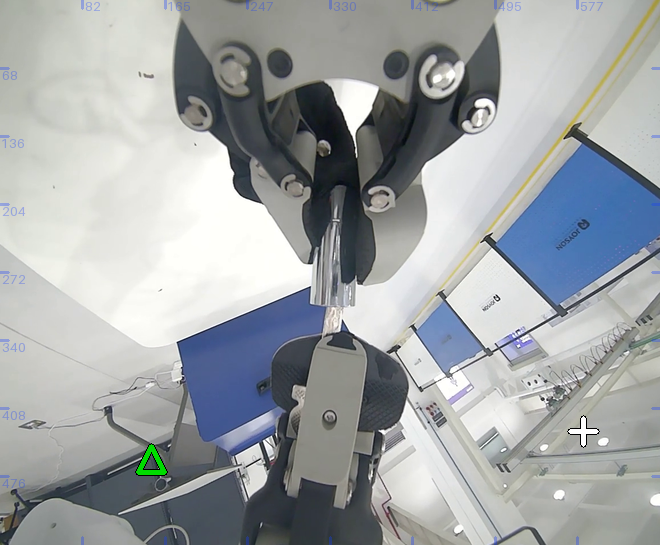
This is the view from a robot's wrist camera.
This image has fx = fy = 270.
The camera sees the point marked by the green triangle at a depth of 11.0 ft.
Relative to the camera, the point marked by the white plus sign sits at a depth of 15.7 ft.
